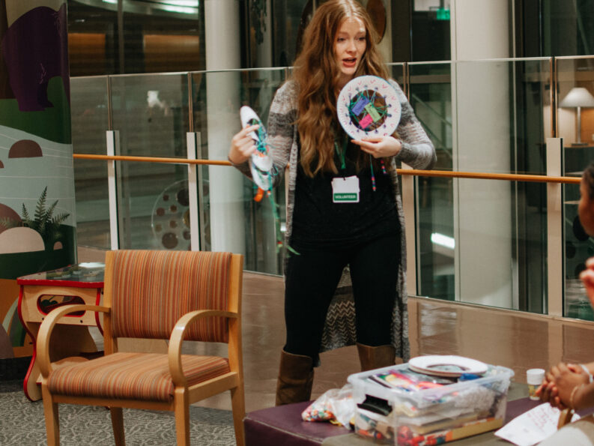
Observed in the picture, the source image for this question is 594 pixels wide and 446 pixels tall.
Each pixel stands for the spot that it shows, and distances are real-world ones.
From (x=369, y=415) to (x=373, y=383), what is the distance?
0.32 ft

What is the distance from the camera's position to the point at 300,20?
968 cm

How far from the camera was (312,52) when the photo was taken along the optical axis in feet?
10.6

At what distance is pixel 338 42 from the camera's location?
10.4ft

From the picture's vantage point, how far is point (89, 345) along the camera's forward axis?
4.40 metres

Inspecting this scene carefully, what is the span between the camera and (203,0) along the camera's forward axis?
11070mm

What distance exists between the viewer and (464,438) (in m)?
2.61

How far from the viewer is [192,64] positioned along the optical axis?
451 inches

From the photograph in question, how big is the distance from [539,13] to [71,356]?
495 centimetres

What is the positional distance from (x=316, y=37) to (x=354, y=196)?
1.85 feet

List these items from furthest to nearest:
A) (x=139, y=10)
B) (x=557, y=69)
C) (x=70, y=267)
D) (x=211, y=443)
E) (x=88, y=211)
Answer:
1. (x=139, y=10)
2. (x=88, y=211)
3. (x=557, y=69)
4. (x=70, y=267)
5. (x=211, y=443)

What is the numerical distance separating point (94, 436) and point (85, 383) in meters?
0.85

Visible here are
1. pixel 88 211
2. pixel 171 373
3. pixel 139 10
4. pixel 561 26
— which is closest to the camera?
pixel 171 373

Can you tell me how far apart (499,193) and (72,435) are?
3385 mm

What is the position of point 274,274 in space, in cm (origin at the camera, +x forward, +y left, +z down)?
(801, 19, 44)

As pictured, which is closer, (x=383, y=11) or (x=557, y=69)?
(x=557, y=69)

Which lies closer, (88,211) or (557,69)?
(557,69)

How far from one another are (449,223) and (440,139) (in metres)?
0.60

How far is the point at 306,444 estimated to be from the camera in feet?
8.79

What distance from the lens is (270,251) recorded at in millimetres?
8122

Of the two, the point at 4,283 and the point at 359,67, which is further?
the point at 4,283

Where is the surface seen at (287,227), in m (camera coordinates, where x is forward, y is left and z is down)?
(3.29, 0.03, 0.02)

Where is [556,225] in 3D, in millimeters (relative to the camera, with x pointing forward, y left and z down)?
(5818, -1633, 19)
